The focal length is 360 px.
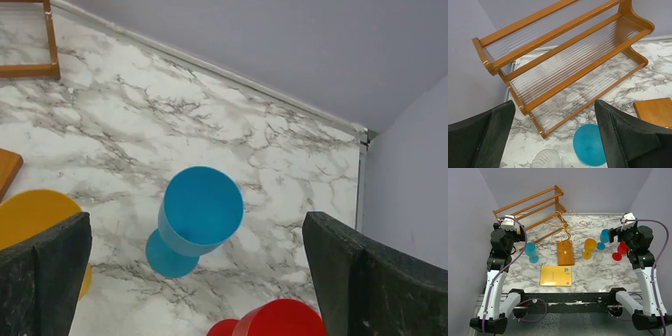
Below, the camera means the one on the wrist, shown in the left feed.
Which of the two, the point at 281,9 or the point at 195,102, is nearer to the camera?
the point at 281,9

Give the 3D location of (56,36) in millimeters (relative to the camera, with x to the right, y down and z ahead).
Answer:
(-290, -226, 607)

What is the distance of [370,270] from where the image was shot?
91 mm

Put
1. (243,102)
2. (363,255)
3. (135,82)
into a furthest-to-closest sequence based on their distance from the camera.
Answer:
(243,102), (135,82), (363,255)

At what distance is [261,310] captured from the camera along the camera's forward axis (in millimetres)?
315

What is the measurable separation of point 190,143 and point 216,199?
201mm

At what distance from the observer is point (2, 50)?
1.841ft

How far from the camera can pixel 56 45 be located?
0.546 metres

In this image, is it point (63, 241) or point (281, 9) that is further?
point (281, 9)

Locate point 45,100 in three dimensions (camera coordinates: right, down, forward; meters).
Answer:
(-0.275, -0.104, 0.541)

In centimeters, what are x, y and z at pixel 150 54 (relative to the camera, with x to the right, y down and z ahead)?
(-13.3, -20.6, 65.0)

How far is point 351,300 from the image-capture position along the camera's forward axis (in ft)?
0.333

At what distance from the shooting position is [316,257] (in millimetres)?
134

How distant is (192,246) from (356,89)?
0.476m

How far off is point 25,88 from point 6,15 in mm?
163

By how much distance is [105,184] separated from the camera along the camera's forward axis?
50.4cm

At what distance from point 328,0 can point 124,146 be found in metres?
0.380

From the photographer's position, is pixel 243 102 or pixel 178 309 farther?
pixel 243 102

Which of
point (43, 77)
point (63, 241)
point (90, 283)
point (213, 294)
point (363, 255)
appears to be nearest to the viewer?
point (363, 255)

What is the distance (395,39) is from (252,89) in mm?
249

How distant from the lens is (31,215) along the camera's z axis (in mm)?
325

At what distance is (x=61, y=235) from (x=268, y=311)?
245 millimetres

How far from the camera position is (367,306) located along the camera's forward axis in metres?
0.092
